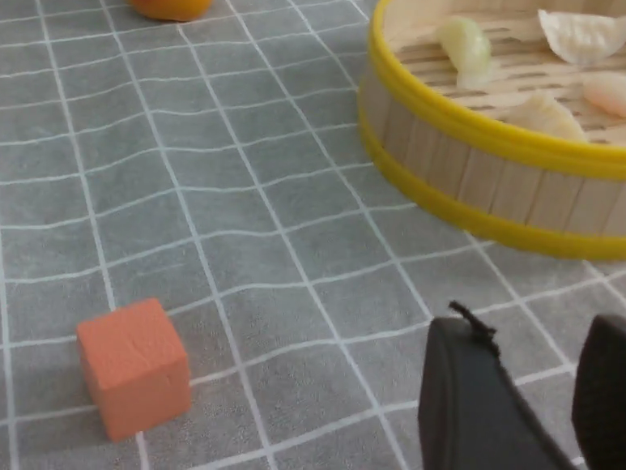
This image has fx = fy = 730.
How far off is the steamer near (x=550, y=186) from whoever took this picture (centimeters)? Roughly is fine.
About 35 centimeters.
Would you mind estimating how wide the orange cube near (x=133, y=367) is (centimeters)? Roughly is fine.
About 4 centimeters.
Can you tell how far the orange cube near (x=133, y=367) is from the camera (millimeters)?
About 276 millimeters.
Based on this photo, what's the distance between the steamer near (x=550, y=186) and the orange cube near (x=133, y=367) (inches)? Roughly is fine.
About 8 inches.
